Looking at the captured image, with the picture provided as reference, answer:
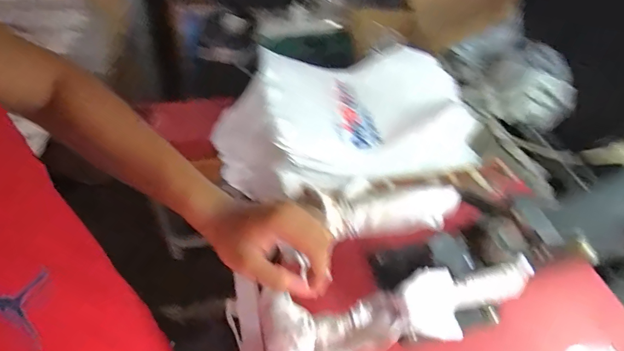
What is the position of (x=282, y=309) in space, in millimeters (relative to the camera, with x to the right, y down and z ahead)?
(-29, 129, 383)

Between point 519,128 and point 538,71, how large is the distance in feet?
0.465

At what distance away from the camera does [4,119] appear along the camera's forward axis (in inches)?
10.75

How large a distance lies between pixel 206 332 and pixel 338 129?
3.105 feet

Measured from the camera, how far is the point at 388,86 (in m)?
0.932

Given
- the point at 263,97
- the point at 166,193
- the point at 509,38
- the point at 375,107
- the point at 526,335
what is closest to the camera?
the point at 166,193

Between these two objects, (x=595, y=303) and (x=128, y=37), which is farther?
(x=128, y=37)

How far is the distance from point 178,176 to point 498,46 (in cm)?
106.1

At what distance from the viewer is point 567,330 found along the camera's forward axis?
19.73 inches

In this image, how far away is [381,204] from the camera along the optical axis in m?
0.450

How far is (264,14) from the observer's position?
1384 mm

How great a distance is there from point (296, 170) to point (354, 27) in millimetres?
706

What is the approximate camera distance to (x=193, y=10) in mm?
1692

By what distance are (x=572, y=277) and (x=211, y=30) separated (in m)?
1.448

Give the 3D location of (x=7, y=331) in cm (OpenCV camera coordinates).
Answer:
(-17.1, 8.7, 22.3)

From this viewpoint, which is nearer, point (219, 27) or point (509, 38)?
point (509, 38)

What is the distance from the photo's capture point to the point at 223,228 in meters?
0.389

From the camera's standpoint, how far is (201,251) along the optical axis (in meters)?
1.533

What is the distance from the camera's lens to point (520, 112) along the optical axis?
986mm

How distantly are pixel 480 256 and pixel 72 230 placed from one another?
44.7cm

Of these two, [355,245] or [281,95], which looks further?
[281,95]

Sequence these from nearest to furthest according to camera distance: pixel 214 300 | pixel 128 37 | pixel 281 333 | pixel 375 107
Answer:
pixel 281 333 → pixel 375 107 → pixel 214 300 → pixel 128 37

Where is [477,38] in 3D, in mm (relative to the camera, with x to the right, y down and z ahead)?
(482, -399, 1157)
